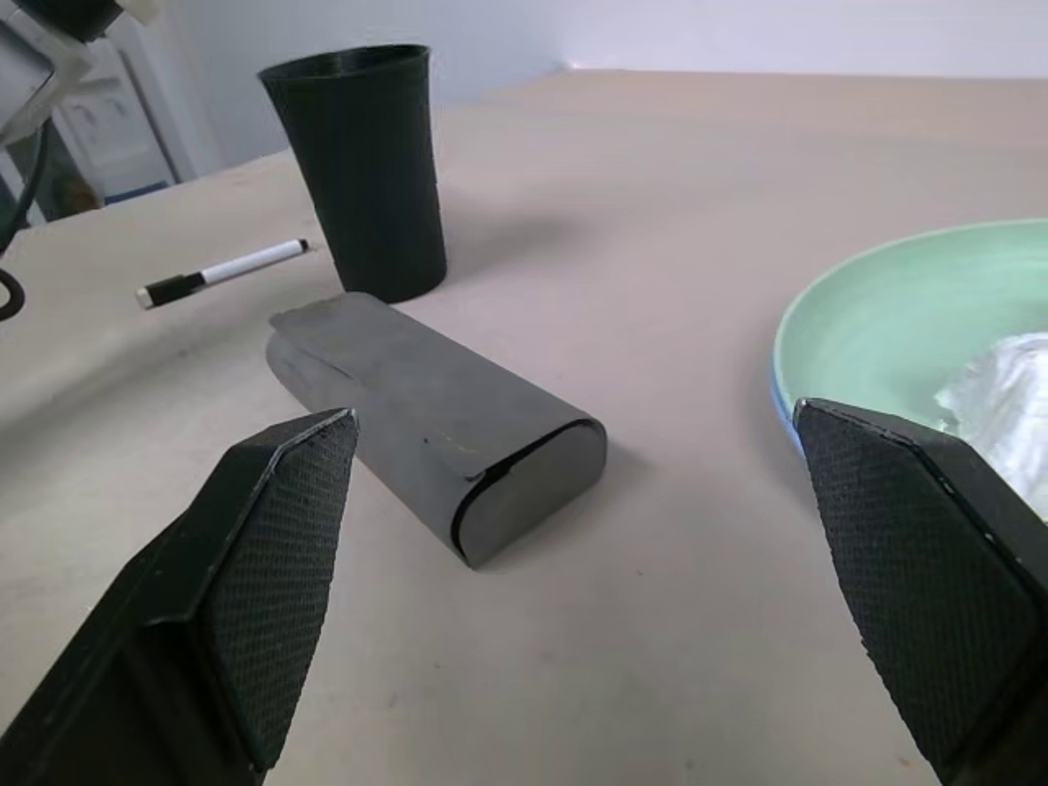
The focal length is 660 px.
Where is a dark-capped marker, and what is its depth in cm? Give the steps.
Position in the image: (223, 274)
Edges: (139, 301), (306, 241)
Apparent size = √((306 - 139)² + (301 - 241)²) = 177 px
Actual size ≈ 10.9 cm
Distance from the camera = focal length · actual size / apparent size = 660 · 10.9 / 177 = 40.6 cm
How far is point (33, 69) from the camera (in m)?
0.25
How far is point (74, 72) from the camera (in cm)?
26.7
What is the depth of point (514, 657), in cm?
16.9
